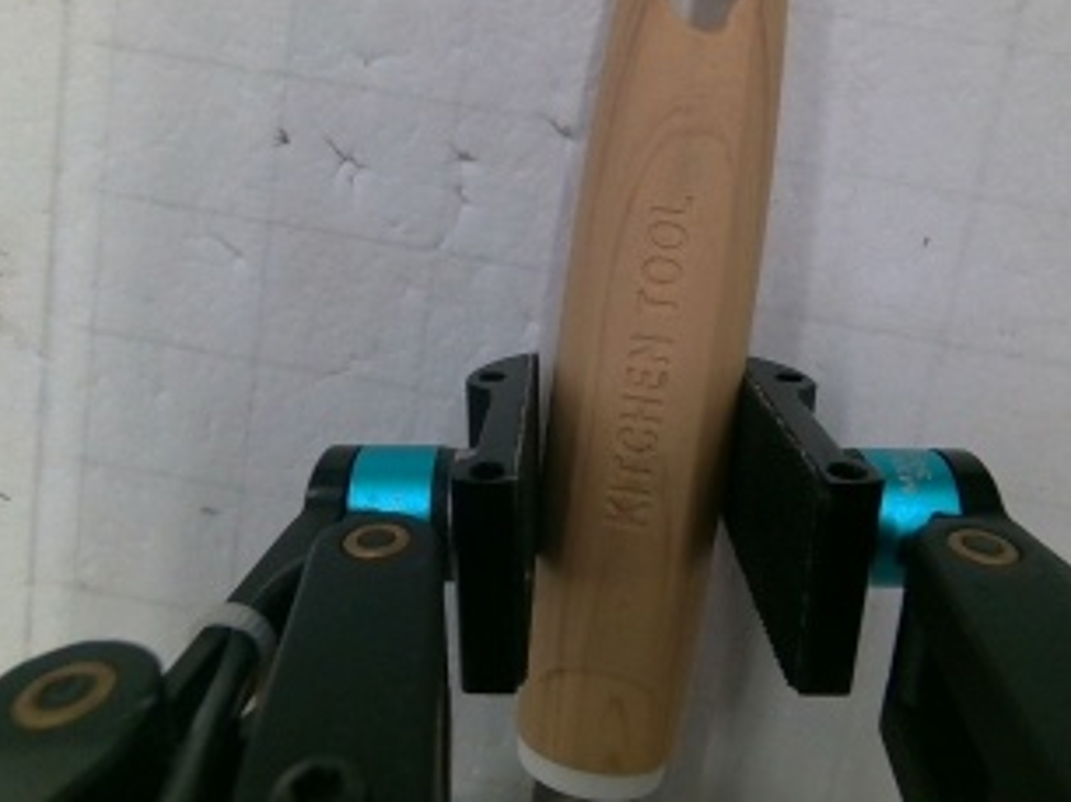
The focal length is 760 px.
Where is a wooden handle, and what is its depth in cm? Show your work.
Pixel: (677, 187)
Opposite edges: (558, 361), (735, 386)
Apparent size = sqrt((735 - 558)^2 + (386 - 361)^2) = 179 px
True size ≈ 1.9 cm
Depth = focal length * true size / apparent size = 760 * 1.9 / 179 = 8.1 cm
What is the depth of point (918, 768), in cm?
6.6
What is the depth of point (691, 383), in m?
0.08
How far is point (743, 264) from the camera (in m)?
0.08
